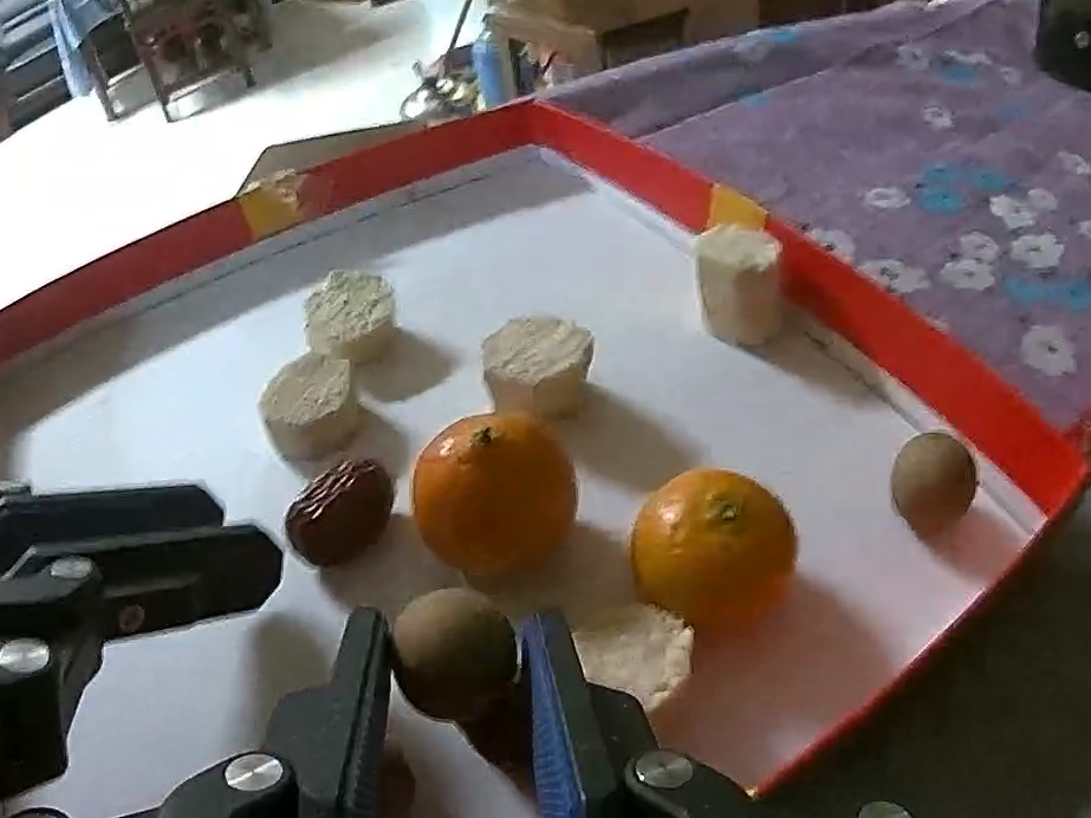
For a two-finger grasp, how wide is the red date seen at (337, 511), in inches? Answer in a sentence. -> Measured across, the red date seen at (337, 511) comes to 1.1 inches.
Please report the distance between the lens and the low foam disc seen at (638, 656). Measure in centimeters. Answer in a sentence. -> The low foam disc seen at (638, 656) sits 12.6 centimeters from the camera.
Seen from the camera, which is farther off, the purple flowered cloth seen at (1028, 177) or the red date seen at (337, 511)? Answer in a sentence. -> Of the purple flowered cloth seen at (1028, 177) and the red date seen at (337, 511), the more distant from the viewpoint is the purple flowered cloth.
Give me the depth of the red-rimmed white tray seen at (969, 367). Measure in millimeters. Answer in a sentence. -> Along the camera's viewing axis, the red-rimmed white tray seen at (969, 367) is 146 millimeters out.
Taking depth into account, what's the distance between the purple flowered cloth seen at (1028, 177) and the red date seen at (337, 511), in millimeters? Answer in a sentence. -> In the real scene, the purple flowered cloth seen at (1028, 177) and the red date seen at (337, 511) are separated by 336 millimeters, point to point.
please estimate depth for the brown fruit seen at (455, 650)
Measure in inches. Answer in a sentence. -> From the viewpoint of this photo, the brown fruit seen at (455, 650) is 4.4 inches away.
